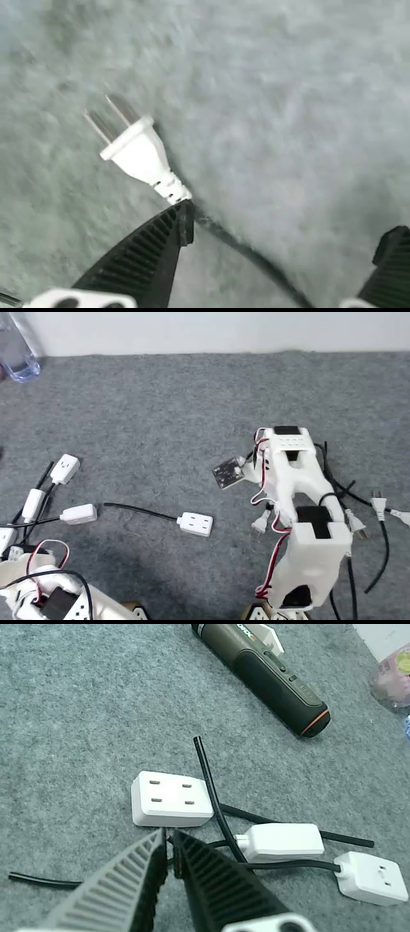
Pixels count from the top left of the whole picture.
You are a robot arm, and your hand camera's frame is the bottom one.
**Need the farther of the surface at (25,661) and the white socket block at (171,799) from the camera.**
My answer is the surface at (25,661).

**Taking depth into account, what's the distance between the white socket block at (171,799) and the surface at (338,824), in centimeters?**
Around 15.0 centimeters, point to point.

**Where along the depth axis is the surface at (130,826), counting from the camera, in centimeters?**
The camera is 18.7 centimeters from the surface at (130,826).

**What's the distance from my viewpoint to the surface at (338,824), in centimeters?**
25.8 centimeters.

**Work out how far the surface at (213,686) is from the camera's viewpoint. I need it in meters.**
I'd say 0.288 meters.

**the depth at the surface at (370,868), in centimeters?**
The surface at (370,868) sits about 21.7 centimeters away.

